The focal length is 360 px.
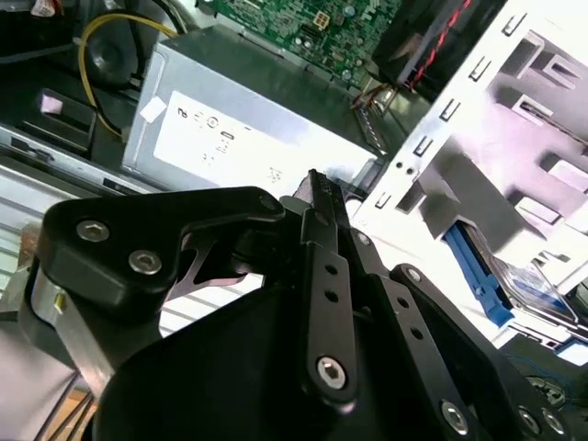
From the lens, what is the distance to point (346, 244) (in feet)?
0.395

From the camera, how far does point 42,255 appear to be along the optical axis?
0.073m

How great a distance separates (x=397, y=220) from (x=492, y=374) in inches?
13.44

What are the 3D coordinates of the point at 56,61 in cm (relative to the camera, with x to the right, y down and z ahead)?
(-20.7, -13.8, 31.5)

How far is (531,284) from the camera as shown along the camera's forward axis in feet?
1.049

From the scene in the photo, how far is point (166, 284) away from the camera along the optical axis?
73 mm

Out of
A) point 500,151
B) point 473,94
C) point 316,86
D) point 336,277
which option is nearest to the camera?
point 336,277

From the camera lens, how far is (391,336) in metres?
0.082

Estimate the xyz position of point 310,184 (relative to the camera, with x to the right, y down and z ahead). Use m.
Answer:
(0.007, -0.014, 0.149)

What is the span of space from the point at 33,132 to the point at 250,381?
21.6cm

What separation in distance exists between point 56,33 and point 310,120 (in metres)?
0.236

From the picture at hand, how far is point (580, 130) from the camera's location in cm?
34.7

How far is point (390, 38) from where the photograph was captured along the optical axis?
0.246 meters

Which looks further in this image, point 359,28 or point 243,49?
point 359,28

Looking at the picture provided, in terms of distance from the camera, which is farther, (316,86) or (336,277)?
(316,86)

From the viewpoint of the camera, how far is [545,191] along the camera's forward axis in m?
0.381

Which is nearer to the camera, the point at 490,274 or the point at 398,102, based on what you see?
the point at 398,102

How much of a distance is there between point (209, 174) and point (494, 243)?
209mm

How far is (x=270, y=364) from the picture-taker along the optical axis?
6.9cm

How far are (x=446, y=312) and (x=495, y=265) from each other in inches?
9.87

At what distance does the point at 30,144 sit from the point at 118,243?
17.8 centimetres

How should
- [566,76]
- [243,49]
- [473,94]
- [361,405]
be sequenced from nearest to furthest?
[361,405]
[473,94]
[243,49]
[566,76]

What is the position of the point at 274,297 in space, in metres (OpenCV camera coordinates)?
(-0.004, 0.019, 0.086)
